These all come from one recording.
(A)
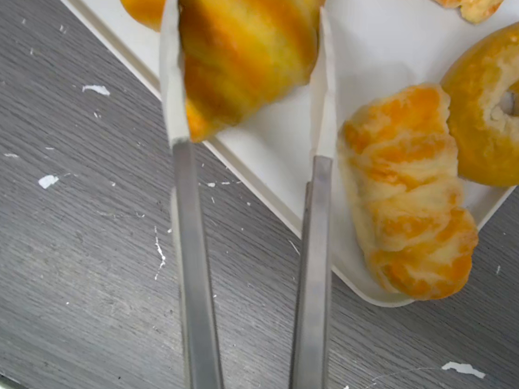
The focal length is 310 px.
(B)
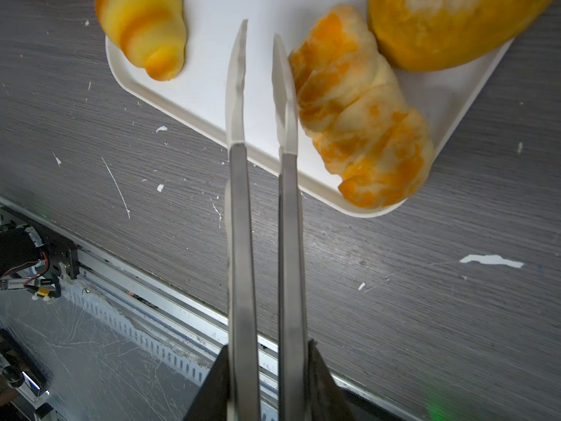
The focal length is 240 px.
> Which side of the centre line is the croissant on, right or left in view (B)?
right
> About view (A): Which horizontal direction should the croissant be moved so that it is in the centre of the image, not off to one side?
left
